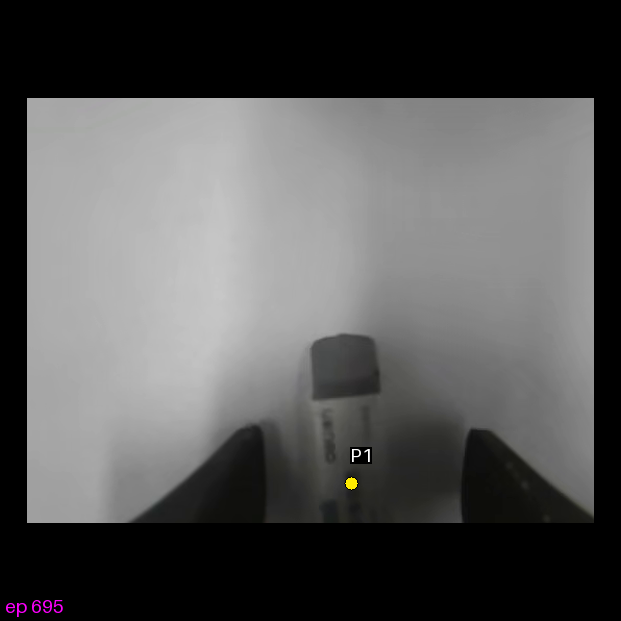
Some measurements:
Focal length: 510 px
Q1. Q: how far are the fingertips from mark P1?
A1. The gap is 0.5 centimeters.

